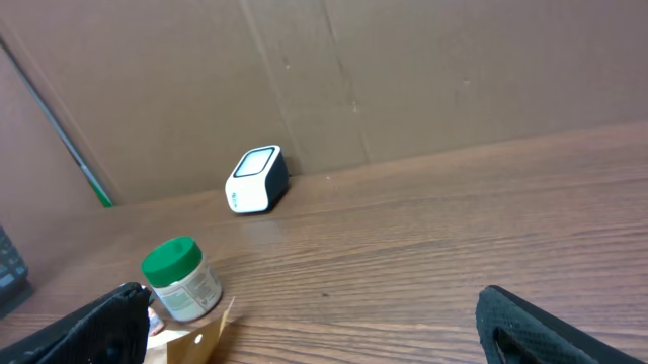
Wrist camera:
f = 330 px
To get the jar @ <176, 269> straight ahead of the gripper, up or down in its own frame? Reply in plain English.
It's down.
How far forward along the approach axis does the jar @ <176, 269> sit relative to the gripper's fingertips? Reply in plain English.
Estimated 8.6 inches.
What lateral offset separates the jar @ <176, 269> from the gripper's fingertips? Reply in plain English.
6.4 inches to the left.
